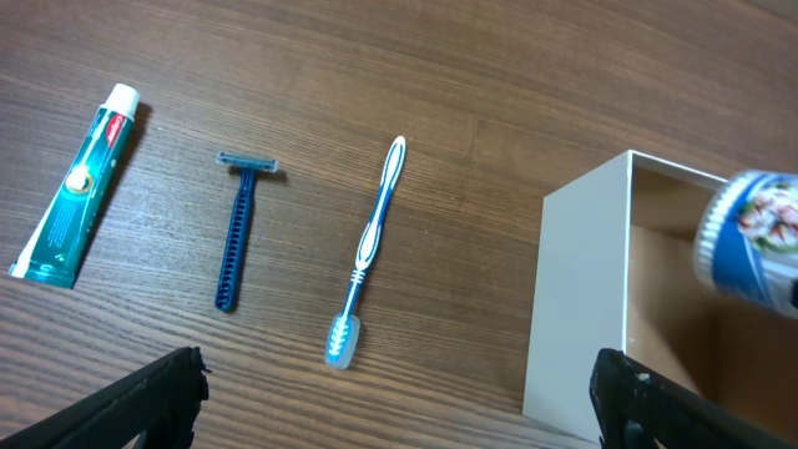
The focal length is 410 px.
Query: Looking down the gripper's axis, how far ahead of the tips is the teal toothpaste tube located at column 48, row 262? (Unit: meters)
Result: 0.151 meters ahead.
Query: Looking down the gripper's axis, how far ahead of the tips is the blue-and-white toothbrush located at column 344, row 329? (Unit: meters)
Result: 0.146 meters ahead.
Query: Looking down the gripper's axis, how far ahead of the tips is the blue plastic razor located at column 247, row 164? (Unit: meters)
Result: 0.215 meters ahead.
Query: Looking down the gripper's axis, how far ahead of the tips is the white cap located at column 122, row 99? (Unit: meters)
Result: 0.223 meters ahead.
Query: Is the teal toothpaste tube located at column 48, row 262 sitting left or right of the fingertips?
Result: left
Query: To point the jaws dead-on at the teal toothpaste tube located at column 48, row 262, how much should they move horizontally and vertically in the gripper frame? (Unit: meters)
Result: Shift 0.227 meters left and 0.063 meters down.
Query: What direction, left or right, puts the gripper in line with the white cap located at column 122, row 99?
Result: Left, judging by the image.
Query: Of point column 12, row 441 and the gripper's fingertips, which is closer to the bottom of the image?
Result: Point column 12, row 441 is nearer the bottom of the image than the gripper's fingertips.
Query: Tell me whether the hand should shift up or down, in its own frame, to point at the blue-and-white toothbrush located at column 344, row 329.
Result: Go down.
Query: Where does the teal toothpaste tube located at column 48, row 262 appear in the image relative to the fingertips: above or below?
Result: In the image, the teal toothpaste tube located at column 48, row 262 is above the fingertips.
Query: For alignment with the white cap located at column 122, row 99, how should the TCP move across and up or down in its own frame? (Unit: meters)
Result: Move the gripper 0.196 meters left and 0.028 meters up.
